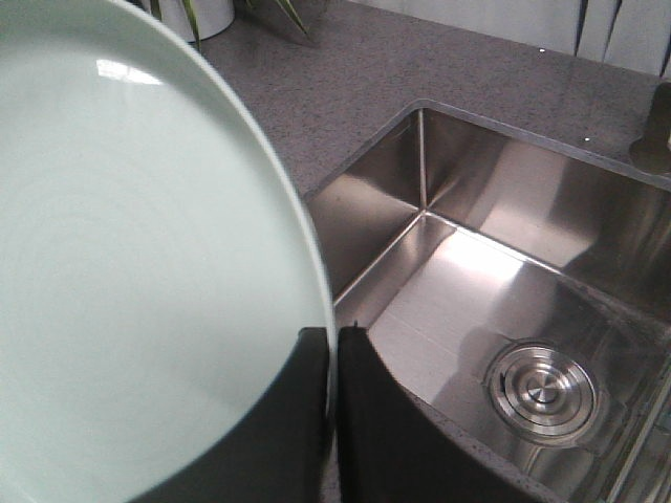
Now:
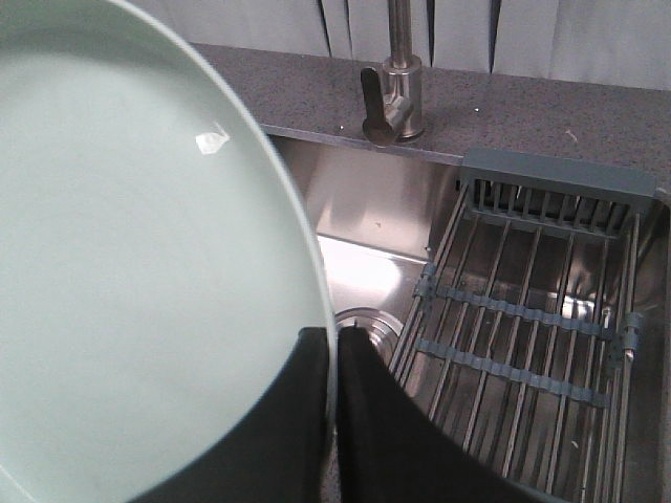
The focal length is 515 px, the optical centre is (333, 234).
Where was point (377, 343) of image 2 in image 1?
[565, 387]
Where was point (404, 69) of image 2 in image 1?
out of view
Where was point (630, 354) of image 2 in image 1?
out of view
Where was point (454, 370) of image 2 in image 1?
out of view
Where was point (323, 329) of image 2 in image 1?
on the gripper
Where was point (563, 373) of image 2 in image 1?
out of view
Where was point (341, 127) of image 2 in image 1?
[586, 139]
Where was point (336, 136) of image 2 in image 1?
[579, 149]
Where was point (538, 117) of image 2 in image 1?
out of view
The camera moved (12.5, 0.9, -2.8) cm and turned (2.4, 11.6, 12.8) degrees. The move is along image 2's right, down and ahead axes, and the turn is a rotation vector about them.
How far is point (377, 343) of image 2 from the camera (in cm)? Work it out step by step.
In image 1: (565, 387)
Lens distortion: small
Without the rotation = (565, 387) rotated by (-2.4, -11.6, -12.8) degrees = (479, 358)
Shift in x = 479 - 377 = 102 px
Pixels from centre = 479 - 333 = 146 px
Depth = (focal length * move right - pixels from centre * move ahead) / shift = (515 * 12.5 - 146 * (-2.8)) / 102 = (6437.5 - (-408.8)) / 102 = 6846.3 / 102 = 67.1 cm
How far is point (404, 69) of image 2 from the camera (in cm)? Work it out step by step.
In image 1: out of view, so can't triangulate
Estimated depth ~ 56.6 cm
